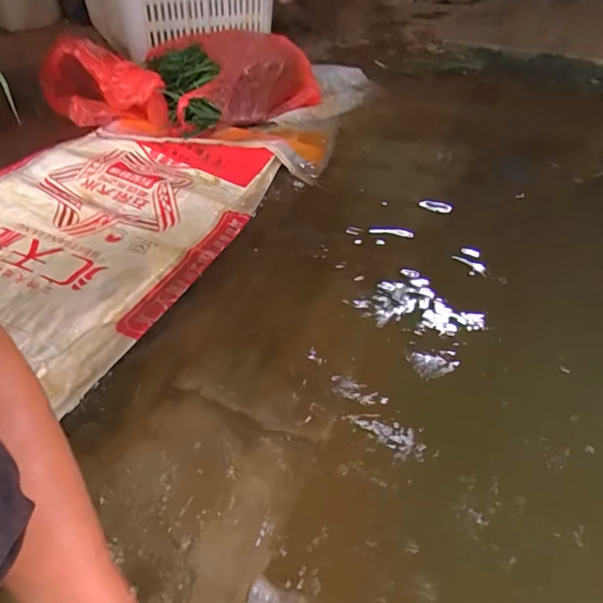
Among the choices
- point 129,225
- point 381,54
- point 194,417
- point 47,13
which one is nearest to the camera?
point 194,417

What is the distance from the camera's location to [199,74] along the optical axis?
105.0 centimetres

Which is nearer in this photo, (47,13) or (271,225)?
(271,225)

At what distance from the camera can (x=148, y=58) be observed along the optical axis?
1.200 m

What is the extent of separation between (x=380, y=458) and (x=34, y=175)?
31.07 inches

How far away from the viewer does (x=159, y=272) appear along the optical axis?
718mm

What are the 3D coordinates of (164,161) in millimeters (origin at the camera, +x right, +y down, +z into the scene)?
(-282, -288, 947)

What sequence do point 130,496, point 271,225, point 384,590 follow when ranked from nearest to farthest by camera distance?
point 384,590
point 130,496
point 271,225

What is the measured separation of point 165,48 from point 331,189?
0.595 meters

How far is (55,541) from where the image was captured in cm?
32.1

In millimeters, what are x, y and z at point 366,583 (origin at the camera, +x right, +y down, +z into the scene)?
(62, 265, 435)

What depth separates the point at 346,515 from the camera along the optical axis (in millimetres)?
479

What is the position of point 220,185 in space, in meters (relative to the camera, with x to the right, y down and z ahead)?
(-0.161, -0.230, 0.912)

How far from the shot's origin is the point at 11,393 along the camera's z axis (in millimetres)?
307

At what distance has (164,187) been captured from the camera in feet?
2.779

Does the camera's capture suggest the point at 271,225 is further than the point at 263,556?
Yes

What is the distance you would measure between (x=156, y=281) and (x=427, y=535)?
1.647 feet

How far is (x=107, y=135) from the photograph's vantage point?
3.251 feet

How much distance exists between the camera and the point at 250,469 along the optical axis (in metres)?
0.509

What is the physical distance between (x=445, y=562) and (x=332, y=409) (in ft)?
0.651

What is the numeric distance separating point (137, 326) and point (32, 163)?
47.0 cm

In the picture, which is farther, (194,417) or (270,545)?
(194,417)

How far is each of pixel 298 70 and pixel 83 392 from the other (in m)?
0.943
